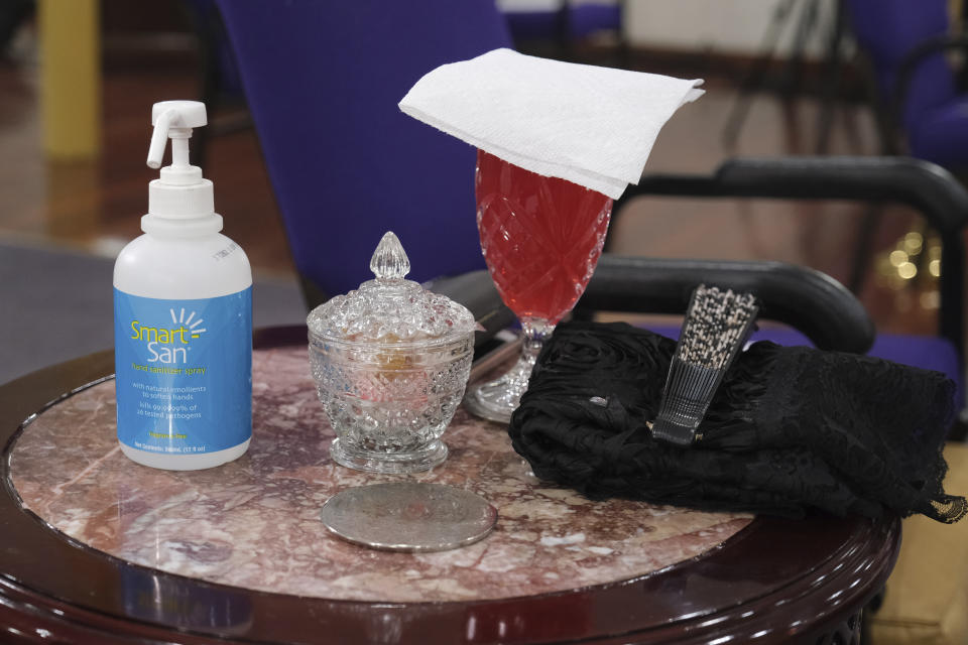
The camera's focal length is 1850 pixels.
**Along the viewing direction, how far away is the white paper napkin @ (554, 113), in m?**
1.065 m.

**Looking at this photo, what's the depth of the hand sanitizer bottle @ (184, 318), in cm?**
100.2 cm.

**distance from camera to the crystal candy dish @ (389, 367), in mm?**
1026 mm.

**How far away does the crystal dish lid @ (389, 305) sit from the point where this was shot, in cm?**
103.6 cm.

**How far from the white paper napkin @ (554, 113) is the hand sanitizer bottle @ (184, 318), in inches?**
9.6 in.

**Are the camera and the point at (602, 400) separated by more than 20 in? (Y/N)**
Y.

